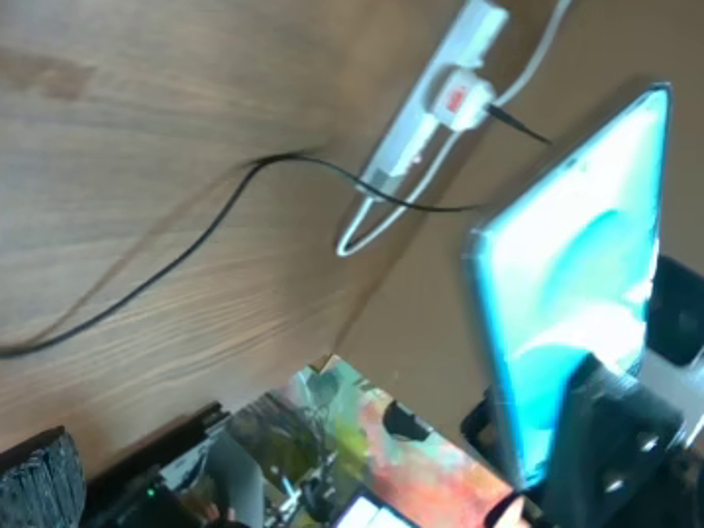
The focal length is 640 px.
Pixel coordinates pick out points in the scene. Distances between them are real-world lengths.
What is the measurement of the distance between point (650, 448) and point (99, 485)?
0.470 metres

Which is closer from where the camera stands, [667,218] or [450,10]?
[450,10]

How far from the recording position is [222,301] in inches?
20.15

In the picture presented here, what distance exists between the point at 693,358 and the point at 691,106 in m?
0.658

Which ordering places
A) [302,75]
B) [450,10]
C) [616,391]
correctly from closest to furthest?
1. [616,391]
2. [302,75]
3. [450,10]

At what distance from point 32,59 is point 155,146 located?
8.9cm

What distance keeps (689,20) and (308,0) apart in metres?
0.670

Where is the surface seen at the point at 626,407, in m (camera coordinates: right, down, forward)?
(0.096, 0.050, 0.217)

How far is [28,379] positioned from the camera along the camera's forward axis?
35.6 centimetres

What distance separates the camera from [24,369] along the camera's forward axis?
0.345 m

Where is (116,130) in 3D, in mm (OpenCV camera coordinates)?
(-100, -57, 277)

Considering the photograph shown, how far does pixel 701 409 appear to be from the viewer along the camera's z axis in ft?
0.822

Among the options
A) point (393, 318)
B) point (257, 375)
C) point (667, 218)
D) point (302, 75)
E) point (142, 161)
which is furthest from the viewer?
point (393, 318)

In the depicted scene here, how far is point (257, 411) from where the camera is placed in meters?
2.510

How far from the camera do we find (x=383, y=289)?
1.011 m

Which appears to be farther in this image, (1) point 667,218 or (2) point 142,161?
(1) point 667,218

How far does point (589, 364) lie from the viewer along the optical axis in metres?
0.198

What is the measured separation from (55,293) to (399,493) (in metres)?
2.393

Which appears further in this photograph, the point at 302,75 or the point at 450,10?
the point at 450,10

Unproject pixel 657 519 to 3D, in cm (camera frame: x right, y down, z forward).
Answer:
(11.4, 9.5, 23.2)

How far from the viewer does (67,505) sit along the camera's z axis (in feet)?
0.313

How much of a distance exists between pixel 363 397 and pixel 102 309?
220.7 centimetres

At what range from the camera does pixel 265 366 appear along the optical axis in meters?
0.760
